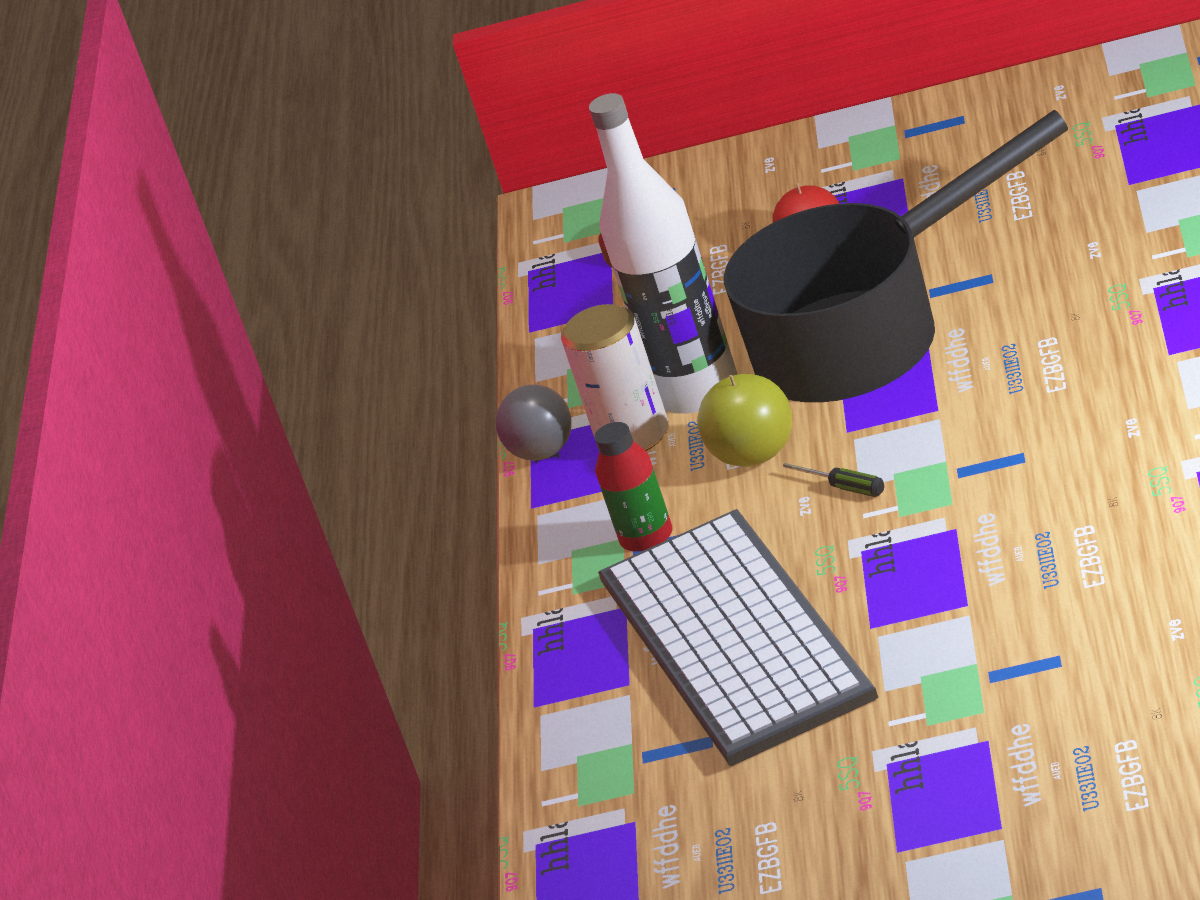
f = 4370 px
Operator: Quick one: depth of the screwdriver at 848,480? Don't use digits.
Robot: three hundred sixty-six centimetres
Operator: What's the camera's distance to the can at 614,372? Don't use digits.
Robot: three hundred seventy-six centimetres
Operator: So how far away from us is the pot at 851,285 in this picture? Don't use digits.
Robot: three hundred ninety-one centimetres
